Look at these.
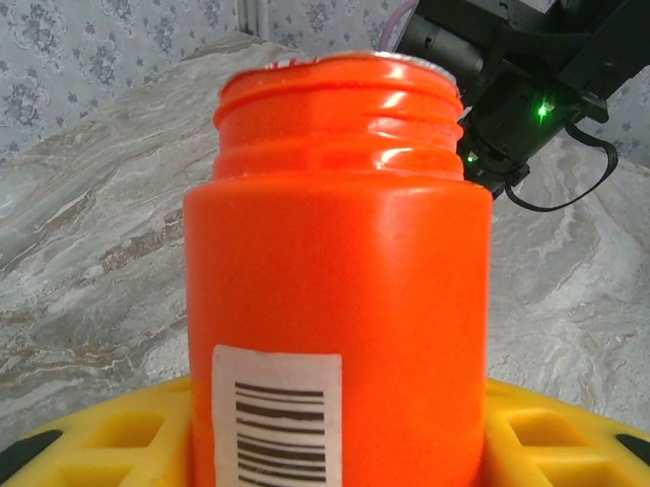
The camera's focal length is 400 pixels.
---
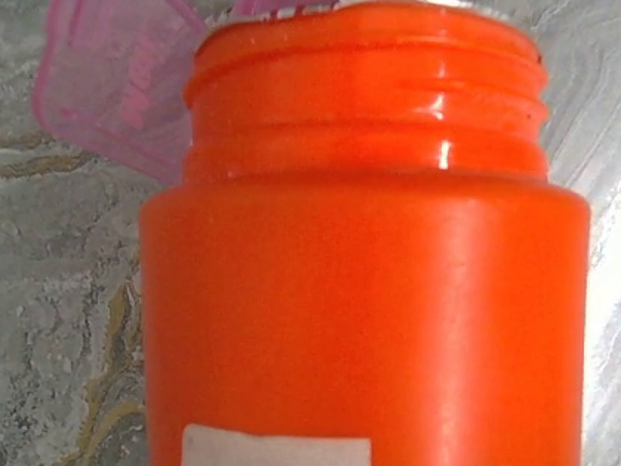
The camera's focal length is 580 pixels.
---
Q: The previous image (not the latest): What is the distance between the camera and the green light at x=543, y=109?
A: About 25 centimetres.
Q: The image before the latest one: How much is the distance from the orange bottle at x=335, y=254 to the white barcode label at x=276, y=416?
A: About 2 centimetres.
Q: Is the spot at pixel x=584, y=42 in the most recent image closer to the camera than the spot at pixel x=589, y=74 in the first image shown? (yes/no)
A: Yes.
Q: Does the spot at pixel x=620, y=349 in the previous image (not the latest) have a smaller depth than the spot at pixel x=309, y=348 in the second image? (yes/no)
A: No.
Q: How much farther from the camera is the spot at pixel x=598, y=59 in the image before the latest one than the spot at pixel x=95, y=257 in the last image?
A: 8 centimetres.
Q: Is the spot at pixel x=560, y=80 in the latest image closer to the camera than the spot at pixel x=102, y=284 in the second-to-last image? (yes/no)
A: Yes.
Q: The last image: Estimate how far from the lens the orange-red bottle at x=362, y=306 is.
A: About 5 centimetres.
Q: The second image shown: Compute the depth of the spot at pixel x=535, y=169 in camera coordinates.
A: About 7 centimetres.
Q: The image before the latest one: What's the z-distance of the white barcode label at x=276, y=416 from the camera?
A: About 5 centimetres.
